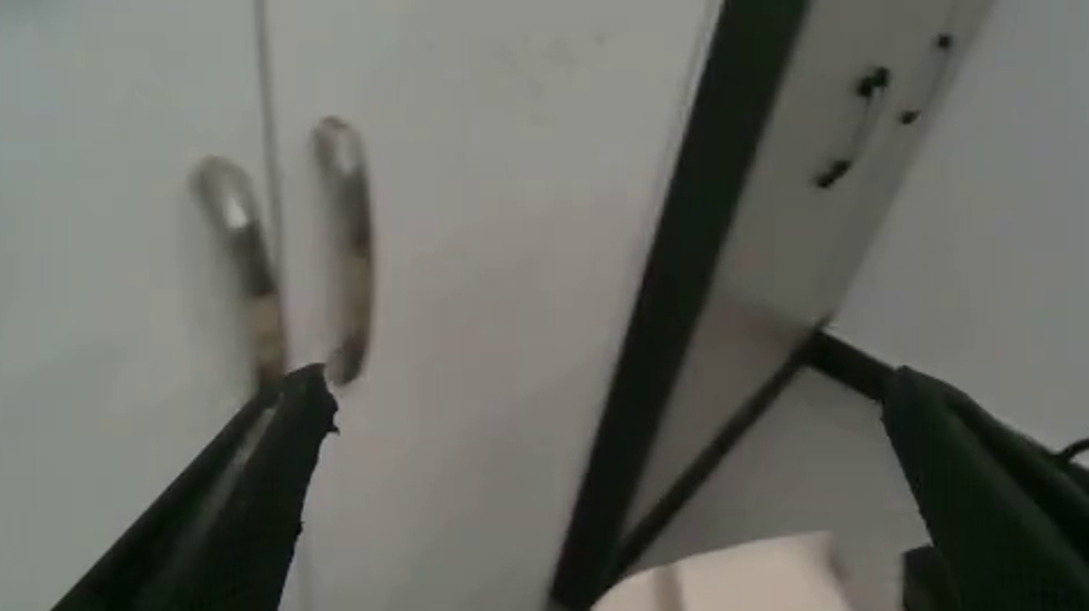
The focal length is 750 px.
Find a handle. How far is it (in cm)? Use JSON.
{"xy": [336, 136], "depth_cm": 19.2}
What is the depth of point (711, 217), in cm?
48.5
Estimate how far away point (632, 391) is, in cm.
59.3
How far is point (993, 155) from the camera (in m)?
0.848
